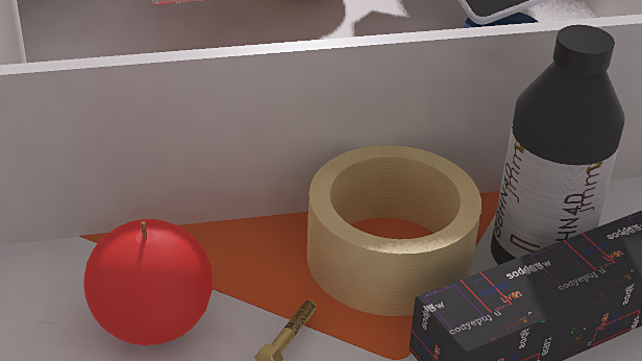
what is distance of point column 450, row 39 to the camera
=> 628 mm
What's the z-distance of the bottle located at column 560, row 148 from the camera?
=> 580 mm
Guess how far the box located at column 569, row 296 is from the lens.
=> 572 mm
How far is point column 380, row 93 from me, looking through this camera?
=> 641 mm
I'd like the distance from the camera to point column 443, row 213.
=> 657 mm
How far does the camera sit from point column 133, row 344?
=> 591 mm
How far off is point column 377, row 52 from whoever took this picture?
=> 623 mm
